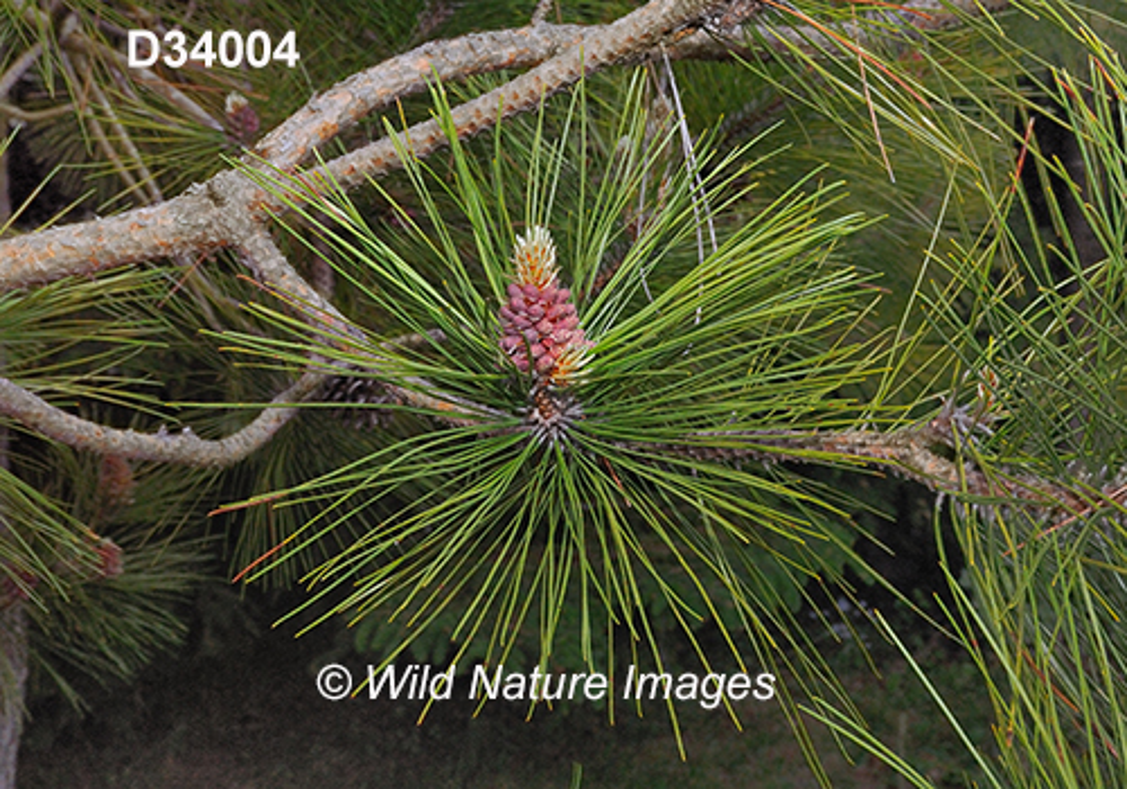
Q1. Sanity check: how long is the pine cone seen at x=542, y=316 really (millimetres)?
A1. Approximately 68 millimetres

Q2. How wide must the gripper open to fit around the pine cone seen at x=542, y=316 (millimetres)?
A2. Approximately 33 millimetres

